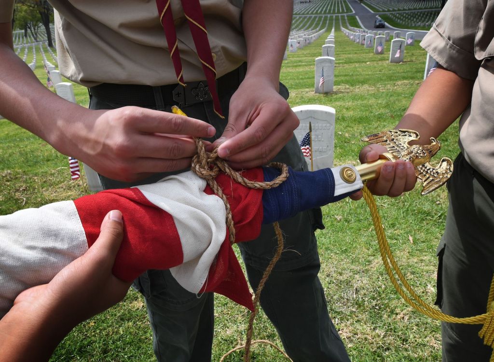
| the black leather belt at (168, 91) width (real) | 0.03m |
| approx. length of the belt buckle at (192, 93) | 0.08m |
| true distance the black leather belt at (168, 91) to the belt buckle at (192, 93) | 0.04m |
